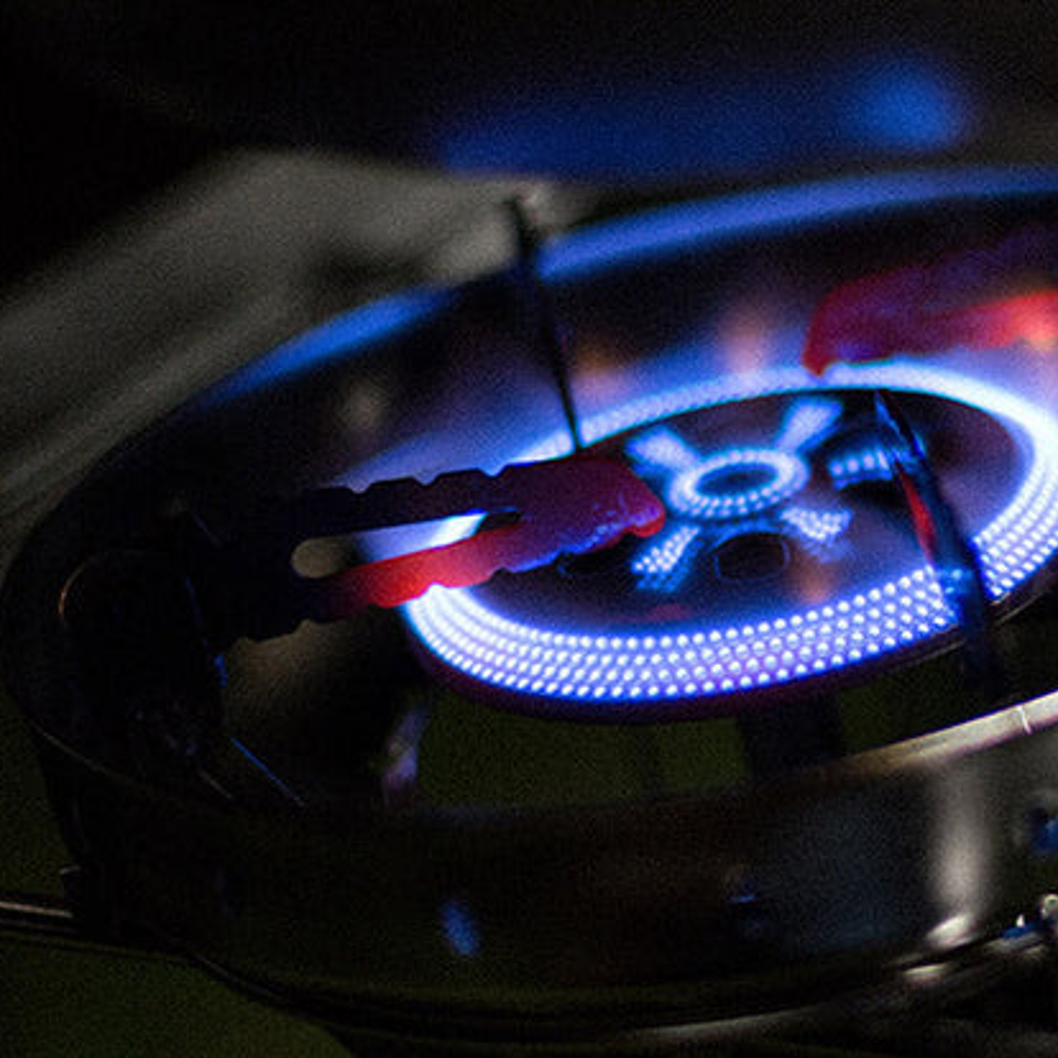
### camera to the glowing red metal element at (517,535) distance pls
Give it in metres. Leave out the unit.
0.665

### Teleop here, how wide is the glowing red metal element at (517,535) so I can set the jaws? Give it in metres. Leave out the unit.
0.019

